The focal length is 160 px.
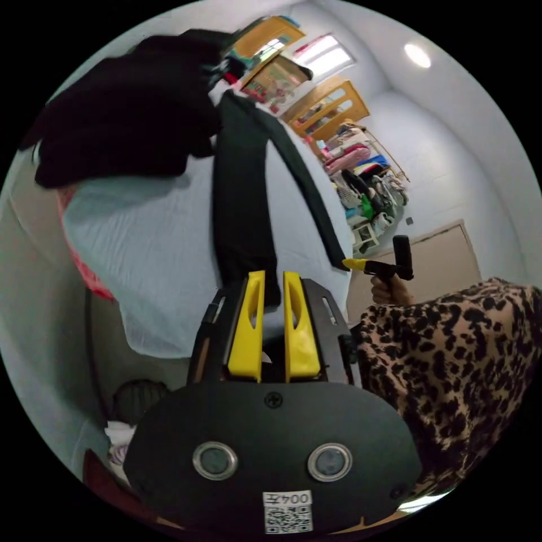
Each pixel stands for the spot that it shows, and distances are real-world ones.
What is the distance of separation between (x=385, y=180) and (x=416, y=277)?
5.160ft

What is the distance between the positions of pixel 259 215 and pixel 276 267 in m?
0.136

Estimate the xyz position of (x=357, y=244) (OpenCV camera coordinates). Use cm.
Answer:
(135.4, -50.3, 232.4)

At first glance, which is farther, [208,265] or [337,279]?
[337,279]

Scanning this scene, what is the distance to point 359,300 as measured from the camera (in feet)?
8.473

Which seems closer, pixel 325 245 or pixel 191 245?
pixel 191 245

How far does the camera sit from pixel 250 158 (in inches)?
16.69

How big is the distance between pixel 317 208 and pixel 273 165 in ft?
0.860

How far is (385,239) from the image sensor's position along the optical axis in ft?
7.588

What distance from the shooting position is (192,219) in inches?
10.30

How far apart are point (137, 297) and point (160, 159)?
22.7cm

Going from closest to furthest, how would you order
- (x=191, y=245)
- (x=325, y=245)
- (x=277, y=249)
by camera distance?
(x=191, y=245) < (x=277, y=249) < (x=325, y=245)

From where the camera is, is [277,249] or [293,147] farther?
[293,147]

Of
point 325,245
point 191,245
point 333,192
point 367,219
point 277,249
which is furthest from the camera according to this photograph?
point 367,219

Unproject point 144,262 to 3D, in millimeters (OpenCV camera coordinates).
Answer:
(-193, -21, 192)

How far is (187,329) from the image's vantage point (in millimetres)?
219

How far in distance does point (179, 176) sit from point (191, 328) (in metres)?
0.293

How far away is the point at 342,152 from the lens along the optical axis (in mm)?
2157

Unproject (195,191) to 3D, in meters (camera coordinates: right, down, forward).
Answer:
(-0.159, -0.174, 0.278)

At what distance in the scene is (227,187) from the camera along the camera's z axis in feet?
1.083

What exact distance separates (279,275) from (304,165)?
0.717 metres

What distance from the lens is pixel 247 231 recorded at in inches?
13.37

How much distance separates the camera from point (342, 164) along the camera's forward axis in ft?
7.400
